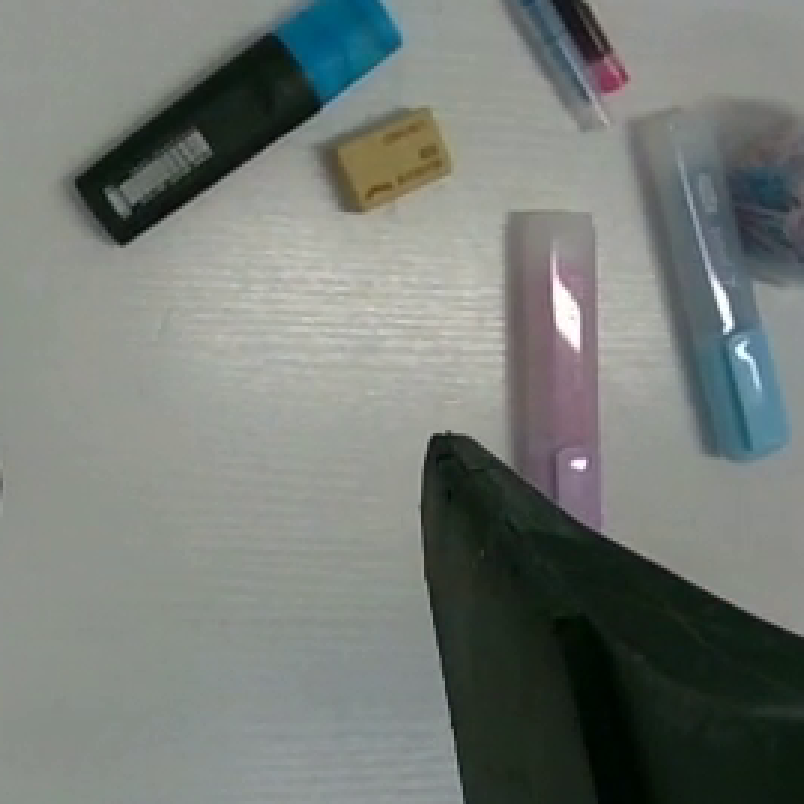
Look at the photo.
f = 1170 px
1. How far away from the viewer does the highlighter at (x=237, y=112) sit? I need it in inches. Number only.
13.3
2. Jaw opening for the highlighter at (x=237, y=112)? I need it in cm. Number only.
2.7
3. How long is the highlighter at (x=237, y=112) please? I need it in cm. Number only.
10.6
